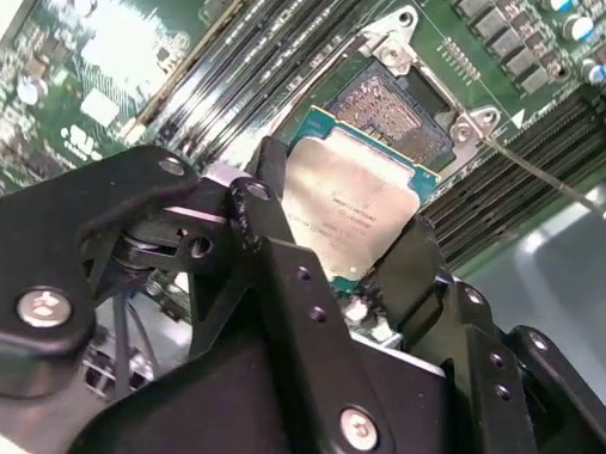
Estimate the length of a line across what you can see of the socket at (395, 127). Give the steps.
Physical size ≈ 5.6 cm
Edges: (349, 82), (438, 168)
Size in the image = √((438 − 349)² + (168 − 82)²) = 124 px
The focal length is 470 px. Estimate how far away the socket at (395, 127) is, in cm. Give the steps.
Depth = focal length × physical size / size in the image = 470 × 5.6 / 124 = 21.2 cm
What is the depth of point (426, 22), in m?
0.185
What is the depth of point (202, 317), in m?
0.103
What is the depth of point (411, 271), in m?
0.137
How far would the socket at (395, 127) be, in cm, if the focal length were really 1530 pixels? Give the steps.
Depth = focal length × physical size / size in the image = 1530 × 5.6 / 124 = 69.1 cm
